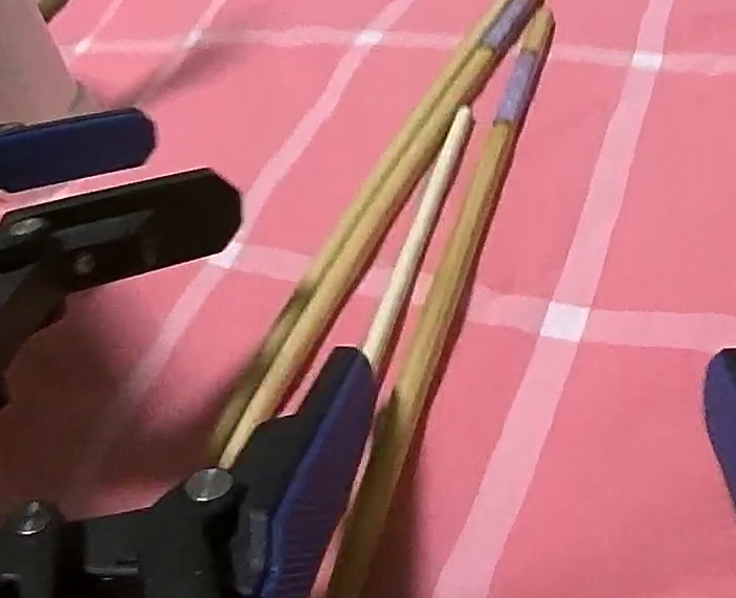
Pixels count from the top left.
What's the front-to-back distance from point column 207, row 391 to point column 13, row 79, relative to the camera in cm? Round it. Digits only. -> 6
So how far away from us is point column 470, row 370 in this picture in cm? Round it. Digits only. -> 14
depth from camera for point column 611, row 155
Give it in cm. Round it. Digits only. -> 16
What distance is there between point column 712, row 110 and point column 207, row 391 in cm? Round it. Digits only. -> 16
Of the two, point column 423, row 43 and point column 712, row 110, which one is farther back? -> point column 423, row 43
Tell me the distance from the viewpoint to point column 637, row 172. Give it in cm. Round it. Digits only. -> 16
